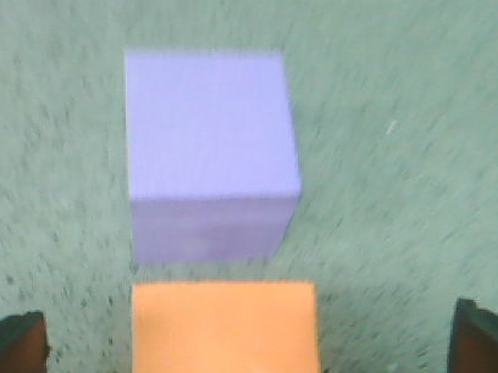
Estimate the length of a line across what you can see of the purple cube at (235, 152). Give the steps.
Real span ≈ 6.0 cm
Opposite edges: (128, 157), (295, 150)
Apparent span = sqrt((295 - 128)^2 + (157 - 150)^2) = 167 px
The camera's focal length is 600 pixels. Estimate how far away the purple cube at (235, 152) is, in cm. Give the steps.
Depth = focal length * real span / apparent span = 600 * 6.0 / 167 = 21.6 cm
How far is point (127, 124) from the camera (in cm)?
21.5
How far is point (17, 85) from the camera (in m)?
0.288
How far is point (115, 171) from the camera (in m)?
0.274
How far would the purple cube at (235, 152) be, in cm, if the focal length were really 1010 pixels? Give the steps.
Depth = focal length * real span / apparent span = 1010 * 6.0 / 167 = 36.3 cm
